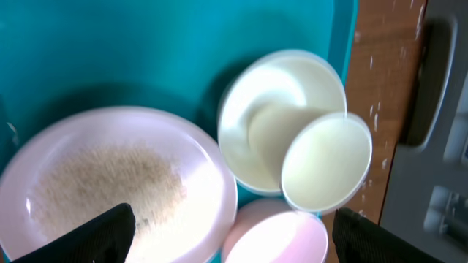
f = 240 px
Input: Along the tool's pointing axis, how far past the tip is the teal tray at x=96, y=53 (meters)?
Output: 0.114 m or so.
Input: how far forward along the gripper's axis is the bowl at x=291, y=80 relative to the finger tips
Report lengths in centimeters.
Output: 14.6 cm along the approach axis.
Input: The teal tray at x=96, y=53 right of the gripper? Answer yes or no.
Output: No
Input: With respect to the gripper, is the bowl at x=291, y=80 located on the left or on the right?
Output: Easy: right.
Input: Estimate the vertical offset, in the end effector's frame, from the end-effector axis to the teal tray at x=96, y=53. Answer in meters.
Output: Move 0.047 m up.
